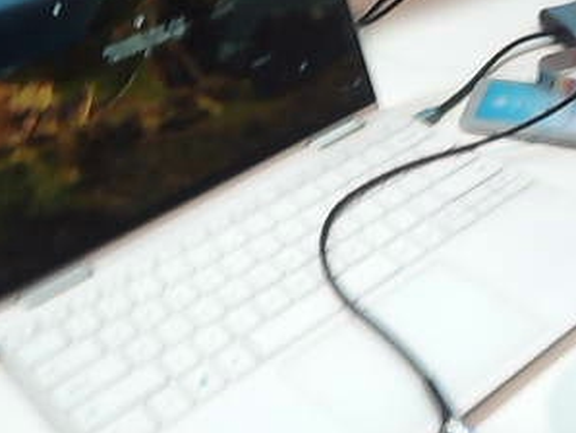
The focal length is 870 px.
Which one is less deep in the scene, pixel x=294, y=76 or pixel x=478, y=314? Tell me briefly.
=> Of the two, pixel x=294, y=76 and pixel x=478, y=314, the one nearest the camera is pixel x=478, y=314.
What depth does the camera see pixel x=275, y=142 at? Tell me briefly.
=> The camera is separated from pixel x=275, y=142 by 54.2 cm.
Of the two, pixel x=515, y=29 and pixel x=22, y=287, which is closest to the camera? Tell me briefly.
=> Depth-wise, of pixel x=515, y=29 and pixel x=22, y=287, the nearer is pixel x=22, y=287.
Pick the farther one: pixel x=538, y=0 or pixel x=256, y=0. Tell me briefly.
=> Depth comparison of pixel x=538, y=0 and pixel x=256, y=0: the farther is pixel x=538, y=0.
